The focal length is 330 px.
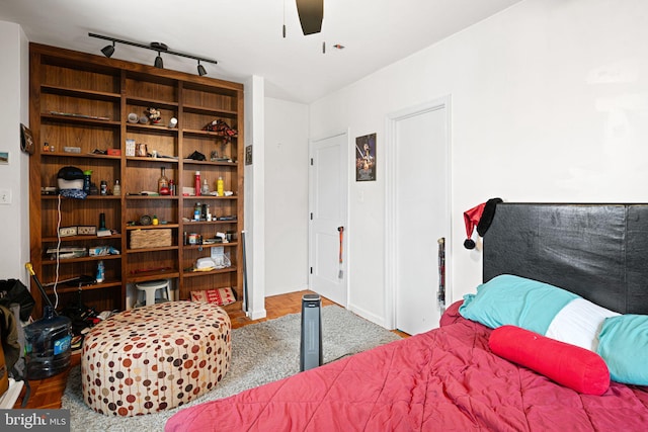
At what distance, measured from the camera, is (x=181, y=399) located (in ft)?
6.67

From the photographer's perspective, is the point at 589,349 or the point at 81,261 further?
the point at 81,261

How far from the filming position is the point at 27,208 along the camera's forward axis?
2766 mm

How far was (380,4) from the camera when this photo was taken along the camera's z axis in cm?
222

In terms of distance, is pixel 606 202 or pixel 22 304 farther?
pixel 22 304

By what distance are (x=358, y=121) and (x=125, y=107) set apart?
233cm

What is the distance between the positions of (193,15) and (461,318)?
108 inches

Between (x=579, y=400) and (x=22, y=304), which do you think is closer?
(x=579, y=400)

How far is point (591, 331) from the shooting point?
5.00 feet

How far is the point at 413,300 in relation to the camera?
3.11 m

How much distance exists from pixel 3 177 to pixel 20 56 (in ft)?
3.10

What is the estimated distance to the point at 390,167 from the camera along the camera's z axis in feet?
10.7

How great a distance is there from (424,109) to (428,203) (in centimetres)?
81

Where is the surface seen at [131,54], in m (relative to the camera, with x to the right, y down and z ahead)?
(-1.75, -1.47, 3.04)

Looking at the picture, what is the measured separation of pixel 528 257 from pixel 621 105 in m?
0.94

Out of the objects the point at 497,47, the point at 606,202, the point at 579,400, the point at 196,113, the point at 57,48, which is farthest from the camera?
the point at 196,113

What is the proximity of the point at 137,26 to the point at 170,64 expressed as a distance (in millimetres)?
697

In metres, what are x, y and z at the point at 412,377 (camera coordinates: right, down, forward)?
(0.37, 0.68, 1.40)

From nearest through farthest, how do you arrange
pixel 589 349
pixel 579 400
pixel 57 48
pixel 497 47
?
1. pixel 579 400
2. pixel 589 349
3. pixel 497 47
4. pixel 57 48

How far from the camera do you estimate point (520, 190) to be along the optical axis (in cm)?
219

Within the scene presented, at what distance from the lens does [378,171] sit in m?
3.40

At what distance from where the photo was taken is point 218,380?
2.27m

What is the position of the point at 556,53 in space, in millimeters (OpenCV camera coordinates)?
(1390, -975, 2002)
